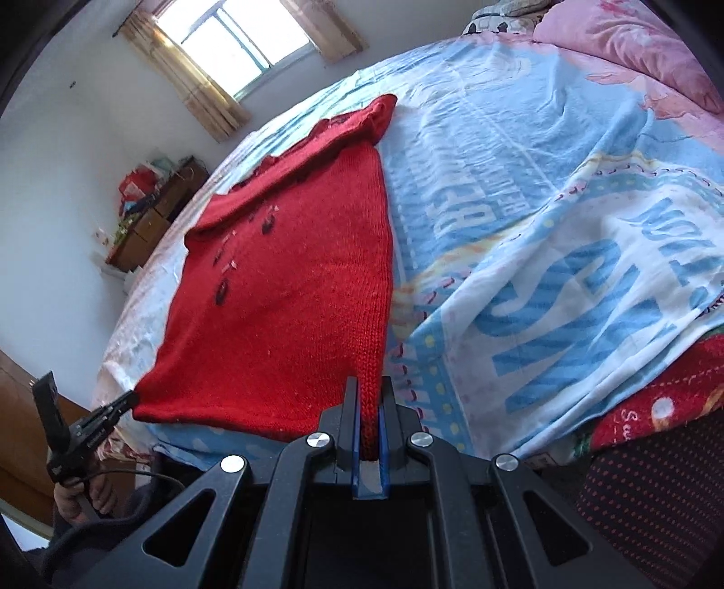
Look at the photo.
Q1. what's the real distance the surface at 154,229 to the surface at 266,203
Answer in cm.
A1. Just about 198.6 centimetres.

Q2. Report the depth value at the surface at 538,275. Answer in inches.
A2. It's about 5.3 inches away.

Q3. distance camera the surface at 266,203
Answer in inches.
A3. Looks like 13.0 inches.

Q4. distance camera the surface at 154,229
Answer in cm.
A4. That's 159.0 centimetres.

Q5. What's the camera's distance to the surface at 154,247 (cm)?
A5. Around 158.5 centimetres.

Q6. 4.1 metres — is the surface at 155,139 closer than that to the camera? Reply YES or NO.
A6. YES

